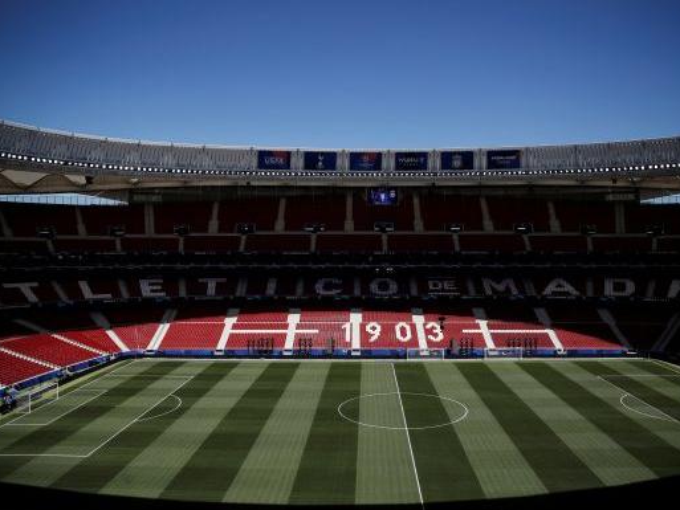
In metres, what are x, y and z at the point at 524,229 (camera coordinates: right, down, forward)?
(18.60, -2.55, 58.34)

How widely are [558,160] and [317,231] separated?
24.1m

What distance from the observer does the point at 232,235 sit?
59.2 metres

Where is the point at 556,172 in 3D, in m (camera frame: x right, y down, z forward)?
(19.26, -7.33, 51.40)

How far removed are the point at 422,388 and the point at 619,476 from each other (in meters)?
15.0

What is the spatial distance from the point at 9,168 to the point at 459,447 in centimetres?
3758

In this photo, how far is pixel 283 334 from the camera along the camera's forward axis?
4846 centimetres

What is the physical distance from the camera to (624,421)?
1105 inches

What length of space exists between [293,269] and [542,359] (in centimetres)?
2398

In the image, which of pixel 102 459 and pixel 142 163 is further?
pixel 142 163

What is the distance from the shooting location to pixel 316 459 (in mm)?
23913

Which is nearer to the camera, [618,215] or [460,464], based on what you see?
[460,464]

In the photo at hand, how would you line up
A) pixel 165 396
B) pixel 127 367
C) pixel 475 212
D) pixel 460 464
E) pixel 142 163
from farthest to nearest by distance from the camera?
pixel 475 212
pixel 142 163
pixel 127 367
pixel 165 396
pixel 460 464

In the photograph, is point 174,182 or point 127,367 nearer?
point 127,367

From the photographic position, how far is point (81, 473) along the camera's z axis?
22.7 meters

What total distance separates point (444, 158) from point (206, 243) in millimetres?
24659

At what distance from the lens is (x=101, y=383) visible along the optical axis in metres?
37.5

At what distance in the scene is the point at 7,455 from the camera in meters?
24.9

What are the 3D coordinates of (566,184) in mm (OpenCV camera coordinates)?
(22446, -6960, 57069)

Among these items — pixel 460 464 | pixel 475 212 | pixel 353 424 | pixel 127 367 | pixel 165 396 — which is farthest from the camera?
pixel 475 212

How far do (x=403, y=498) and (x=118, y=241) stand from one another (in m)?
45.6

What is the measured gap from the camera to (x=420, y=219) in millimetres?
60662

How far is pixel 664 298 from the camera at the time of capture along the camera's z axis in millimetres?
49233
